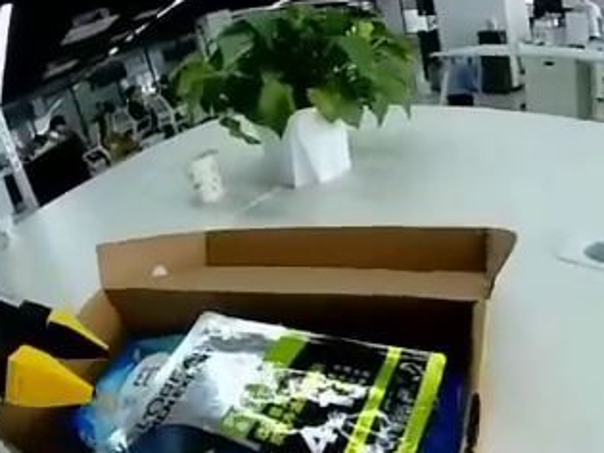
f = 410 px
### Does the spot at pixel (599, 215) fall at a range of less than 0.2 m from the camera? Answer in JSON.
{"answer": false}

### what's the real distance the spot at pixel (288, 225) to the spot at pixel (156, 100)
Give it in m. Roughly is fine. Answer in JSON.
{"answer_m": 5.43}

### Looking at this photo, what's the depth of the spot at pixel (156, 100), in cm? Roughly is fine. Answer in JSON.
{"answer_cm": 524}

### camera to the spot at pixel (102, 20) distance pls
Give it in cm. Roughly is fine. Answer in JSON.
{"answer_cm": 499}

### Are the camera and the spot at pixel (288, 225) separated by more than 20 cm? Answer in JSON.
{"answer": true}

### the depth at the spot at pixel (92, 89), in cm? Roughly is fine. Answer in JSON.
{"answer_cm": 554}

